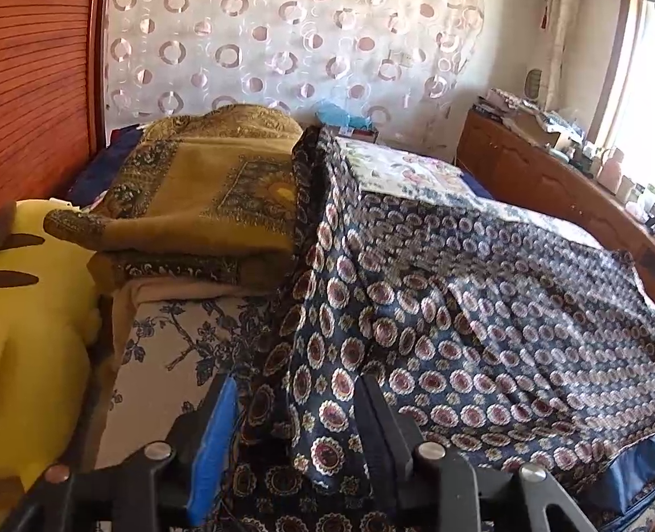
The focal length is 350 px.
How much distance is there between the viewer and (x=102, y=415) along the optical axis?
0.309 m

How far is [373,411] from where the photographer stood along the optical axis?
89 millimetres

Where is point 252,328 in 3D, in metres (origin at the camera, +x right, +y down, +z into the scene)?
(-0.044, 0.037, 0.202)

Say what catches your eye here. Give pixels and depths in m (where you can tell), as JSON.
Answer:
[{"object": "navy garment", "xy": [499, 327]}, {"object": "folded ochre blanket", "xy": [209, 201], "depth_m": 0.218}, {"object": "floral bedsheet", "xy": [175, 372], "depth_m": 0.164}]

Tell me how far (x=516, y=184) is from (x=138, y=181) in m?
1.962

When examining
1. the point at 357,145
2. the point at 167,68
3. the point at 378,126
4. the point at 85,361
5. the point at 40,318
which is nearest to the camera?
the point at 40,318

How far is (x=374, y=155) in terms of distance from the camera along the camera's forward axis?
1.363 meters

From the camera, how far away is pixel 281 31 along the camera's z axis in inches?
63.82

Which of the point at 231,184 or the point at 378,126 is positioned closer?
the point at 231,184

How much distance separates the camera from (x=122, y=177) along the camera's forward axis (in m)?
0.246

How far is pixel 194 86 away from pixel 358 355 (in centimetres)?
202.0

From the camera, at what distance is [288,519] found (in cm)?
11.2

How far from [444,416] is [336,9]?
2.088 m

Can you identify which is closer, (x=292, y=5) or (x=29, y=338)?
(x=29, y=338)

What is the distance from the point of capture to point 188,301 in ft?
0.685

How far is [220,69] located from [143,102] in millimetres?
491

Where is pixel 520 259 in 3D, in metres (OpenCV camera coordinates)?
(0.201, -0.011, 0.324)

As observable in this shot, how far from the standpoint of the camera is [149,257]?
198 millimetres
